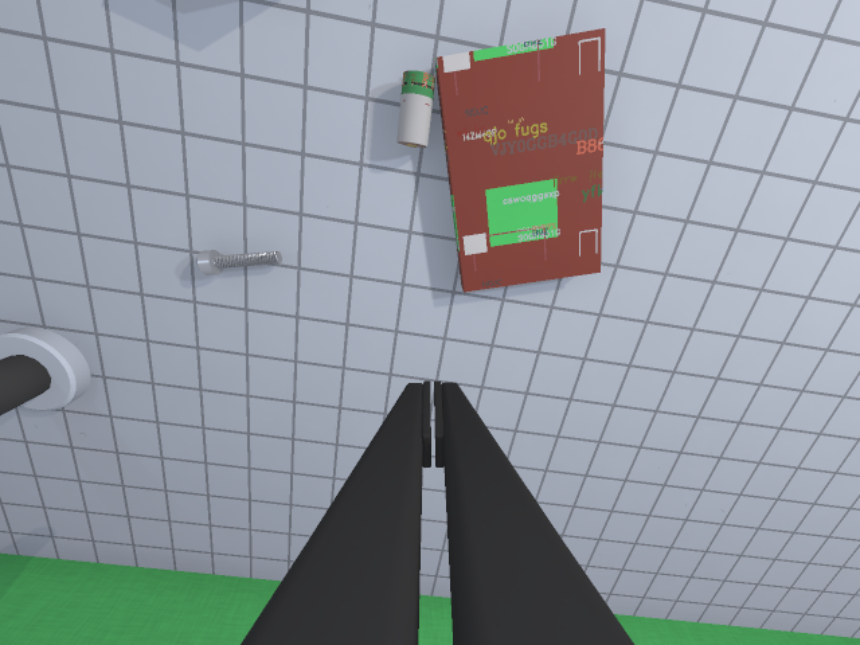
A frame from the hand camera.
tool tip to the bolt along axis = 23.9 cm
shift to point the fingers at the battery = 1.2 cm to the left; 10.9 cm up
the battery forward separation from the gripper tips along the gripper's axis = 23.4 cm
